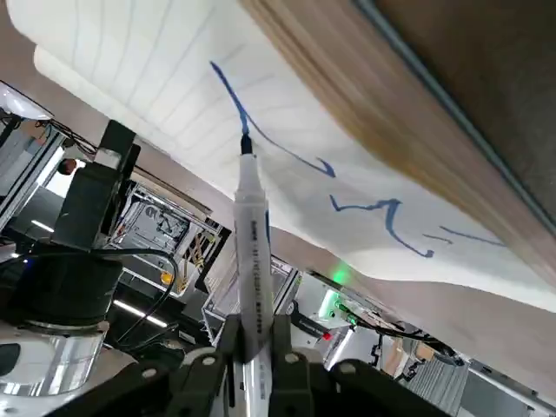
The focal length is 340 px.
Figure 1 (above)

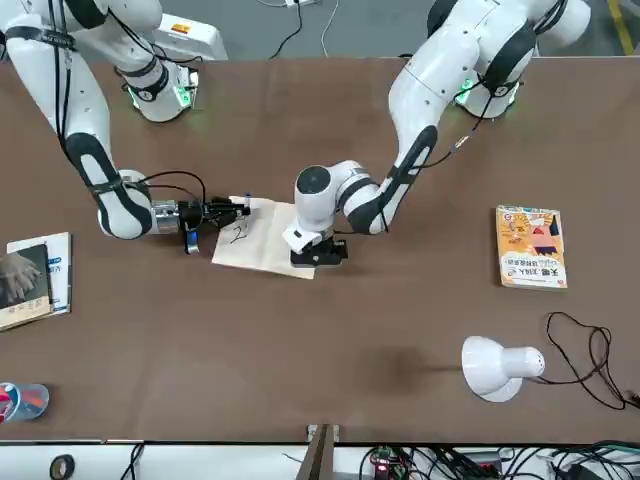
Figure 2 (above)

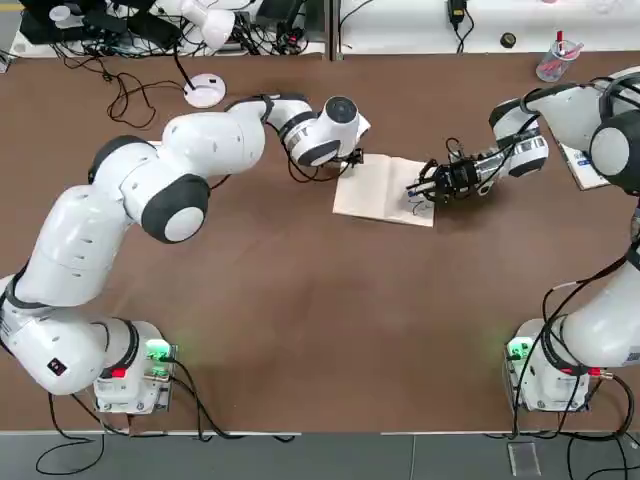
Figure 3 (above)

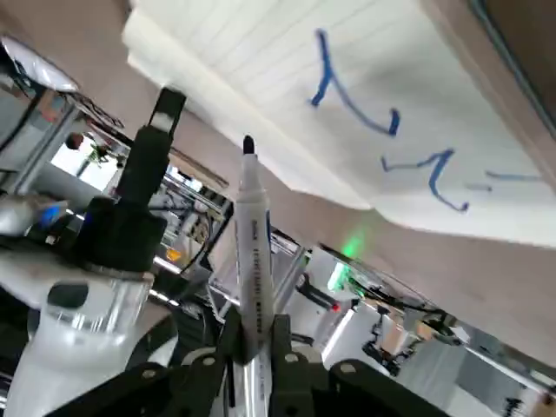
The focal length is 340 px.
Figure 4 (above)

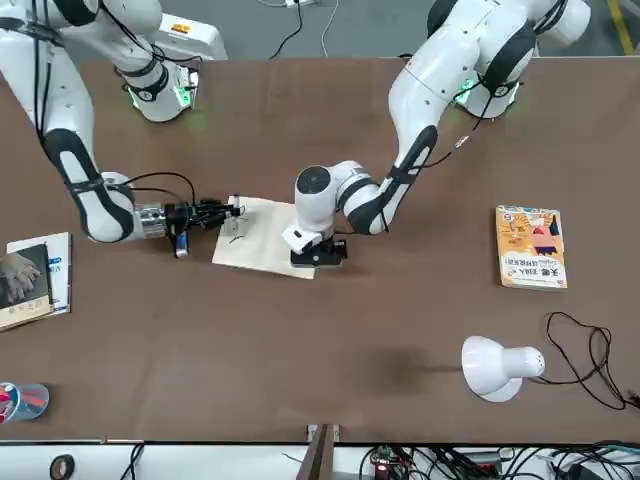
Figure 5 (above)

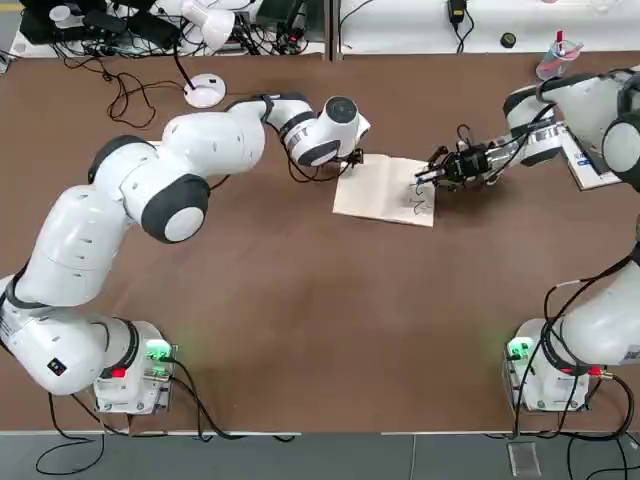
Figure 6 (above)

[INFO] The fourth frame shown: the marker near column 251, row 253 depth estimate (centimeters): 13.4
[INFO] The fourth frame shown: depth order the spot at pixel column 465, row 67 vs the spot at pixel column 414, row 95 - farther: spot at pixel column 414, row 95
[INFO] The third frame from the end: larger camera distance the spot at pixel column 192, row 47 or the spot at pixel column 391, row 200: spot at pixel column 391, row 200
